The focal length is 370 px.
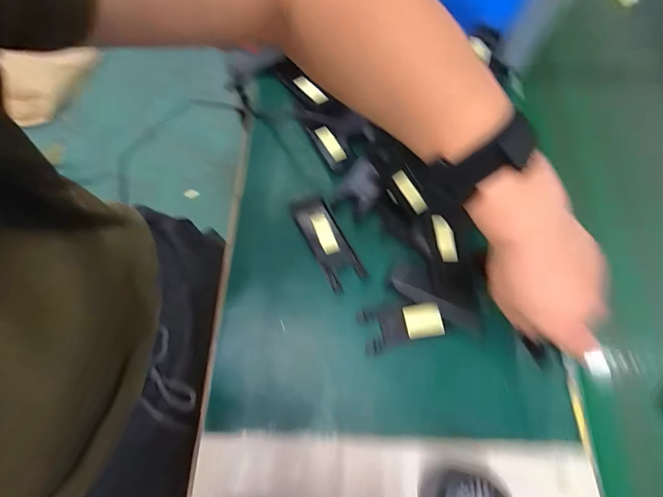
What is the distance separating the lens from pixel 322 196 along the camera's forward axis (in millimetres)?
400

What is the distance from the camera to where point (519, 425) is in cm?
33.1

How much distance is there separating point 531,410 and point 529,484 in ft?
0.196

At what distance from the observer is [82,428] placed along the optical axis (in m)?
0.232

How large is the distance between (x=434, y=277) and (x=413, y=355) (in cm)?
7.7

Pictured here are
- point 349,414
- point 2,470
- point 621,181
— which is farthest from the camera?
point 621,181

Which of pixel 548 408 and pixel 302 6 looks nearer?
pixel 302 6

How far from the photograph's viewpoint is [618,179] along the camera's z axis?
1.761 feet

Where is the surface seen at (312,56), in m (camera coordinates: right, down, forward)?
(-0.011, -0.111, 0.211)

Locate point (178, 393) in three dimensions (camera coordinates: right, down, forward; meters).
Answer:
(-0.137, 0.129, 0.326)

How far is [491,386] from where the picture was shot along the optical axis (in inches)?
13.28

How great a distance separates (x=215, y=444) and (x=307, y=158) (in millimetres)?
300

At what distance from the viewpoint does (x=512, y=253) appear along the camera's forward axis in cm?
22.6

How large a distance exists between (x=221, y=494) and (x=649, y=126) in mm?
634

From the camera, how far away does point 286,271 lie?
15.41 inches

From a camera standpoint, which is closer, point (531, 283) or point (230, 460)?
point (531, 283)

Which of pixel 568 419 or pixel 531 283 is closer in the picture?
pixel 531 283

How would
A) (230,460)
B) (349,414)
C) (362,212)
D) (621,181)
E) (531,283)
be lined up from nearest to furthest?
(531,283)
(230,460)
(349,414)
(362,212)
(621,181)

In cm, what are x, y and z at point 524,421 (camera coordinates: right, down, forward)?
(17.6, 15.8, 33.3)

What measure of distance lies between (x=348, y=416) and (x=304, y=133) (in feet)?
1.005

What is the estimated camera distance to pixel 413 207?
0.390 m

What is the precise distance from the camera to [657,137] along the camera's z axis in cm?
47.5

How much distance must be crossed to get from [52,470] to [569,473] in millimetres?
385
